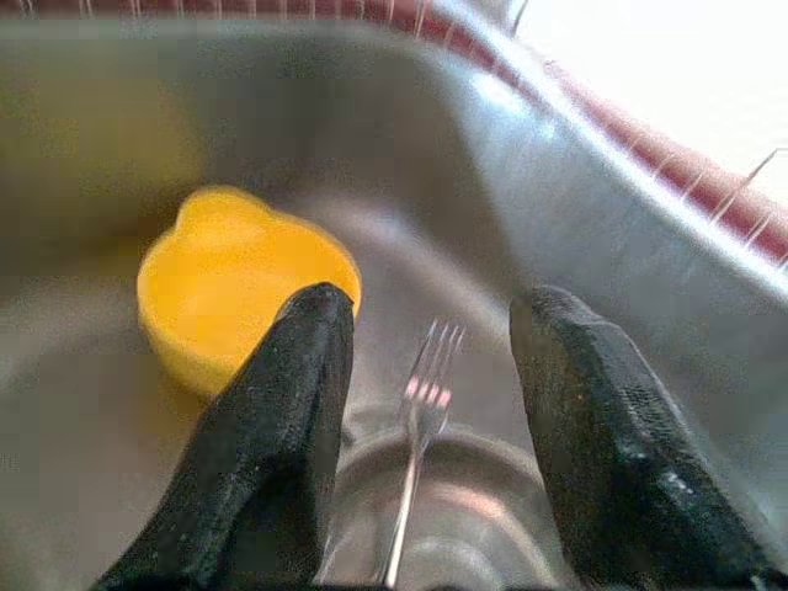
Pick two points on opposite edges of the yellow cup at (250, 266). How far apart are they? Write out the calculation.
Actual span ≈ 10.5 cm
Endpoints: (145, 328), (317, 228)
Span in the image = √((317 − 145)² + (328 − 228)²) = 199 px
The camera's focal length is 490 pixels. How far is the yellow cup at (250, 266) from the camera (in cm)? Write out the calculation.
Distance from the camera = focal length × actual span / span in the image = 490 × 10.5 / 199 = 25.9 cm
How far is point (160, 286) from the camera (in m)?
0.24
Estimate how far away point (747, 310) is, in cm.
24.5
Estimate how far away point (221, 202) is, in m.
0.27
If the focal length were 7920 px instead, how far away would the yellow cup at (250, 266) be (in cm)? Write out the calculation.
Distance from the camera = focal length × actual span / span in the image = 7920 × 10.5 / 199 = 417.9 cm
